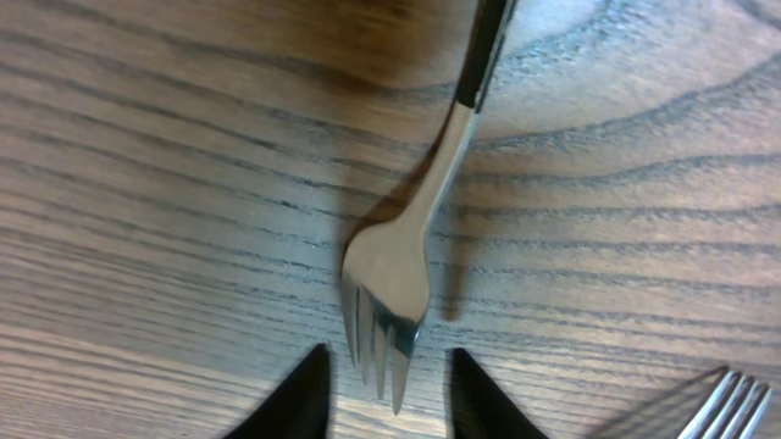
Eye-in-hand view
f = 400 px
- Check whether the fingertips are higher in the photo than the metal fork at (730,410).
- yes
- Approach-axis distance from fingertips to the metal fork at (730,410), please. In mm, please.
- 10 mm
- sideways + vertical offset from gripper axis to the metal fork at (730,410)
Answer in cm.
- 10.2 cm to the right; 3.1 cm down
